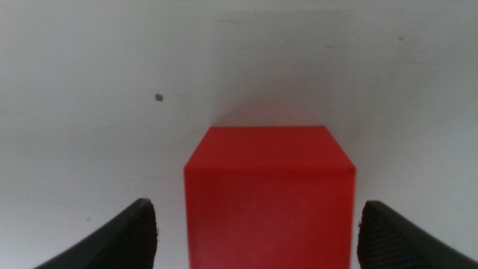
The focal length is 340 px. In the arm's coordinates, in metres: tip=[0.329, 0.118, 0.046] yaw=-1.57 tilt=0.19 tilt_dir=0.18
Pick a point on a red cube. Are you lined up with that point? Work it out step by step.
Red cube: at (269, 197)
Where the gripper would land: (254, 227)
Offset right in the image ≈ 0.004 m
Offset up in the image ≈ 0.017 m
Image right, in the arm's axes = (cos(yaw), sin(yaw)) = (cos(-1.57), sin(-1.57)) = (0.001, -1.000)
Image up, in the arm's axes = (-sin(yaw), cos(yaw)) = (1.000, 0.001)
Move = offset right × image right + offset up × image up = 0.004 × (0.001, -1.000) + 0.017 × (1.000, 0.001) = (0.017, -0.004) m
New position = tip + move = (0.329, 0.118) + (0.017, -0.004) = (0.346, 0.114) m
Distance to move = √(0.017² + (-0.004)²) = 0.017 m
Lined up (within 0.02 m)? 0.017 < 0.02, so yes
